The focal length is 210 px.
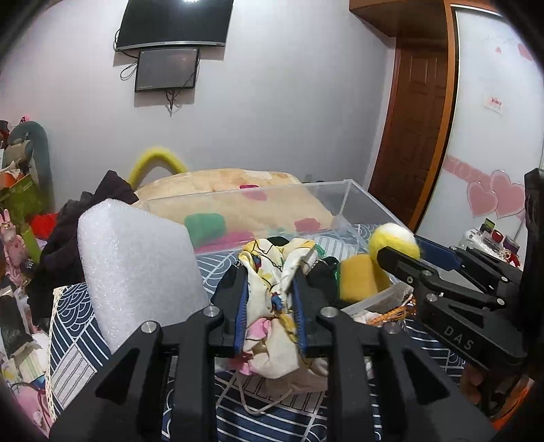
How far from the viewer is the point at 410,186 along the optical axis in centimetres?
168.7

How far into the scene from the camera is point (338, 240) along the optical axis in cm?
27.8

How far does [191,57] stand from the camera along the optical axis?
3.011 feet

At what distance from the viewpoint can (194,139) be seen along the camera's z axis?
4.203 ft

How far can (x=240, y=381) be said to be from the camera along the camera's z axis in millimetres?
128

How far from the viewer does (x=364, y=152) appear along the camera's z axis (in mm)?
2002

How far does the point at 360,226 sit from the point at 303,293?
0.190 meters

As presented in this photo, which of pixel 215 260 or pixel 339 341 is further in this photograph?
pixel 215 260

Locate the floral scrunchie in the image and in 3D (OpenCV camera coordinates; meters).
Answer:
[272, 306], at (0.000, 0.042, 0.096)

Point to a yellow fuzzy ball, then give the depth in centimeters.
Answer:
(391, 238), 15.0 centimeters

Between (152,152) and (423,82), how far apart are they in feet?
7.828

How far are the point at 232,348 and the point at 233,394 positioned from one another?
0.349 ft

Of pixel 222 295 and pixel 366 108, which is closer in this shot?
pixel 222 295

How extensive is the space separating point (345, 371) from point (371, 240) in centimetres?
13.3

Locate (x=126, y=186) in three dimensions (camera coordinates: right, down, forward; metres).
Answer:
(-0.528, -0.120, 0.616)

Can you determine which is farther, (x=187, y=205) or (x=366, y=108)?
(x=366, y=108)

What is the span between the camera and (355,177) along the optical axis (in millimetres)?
2129

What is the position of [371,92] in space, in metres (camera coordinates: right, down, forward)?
(0.993, -1.276, 1.636)

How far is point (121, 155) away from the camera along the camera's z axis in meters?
1.090
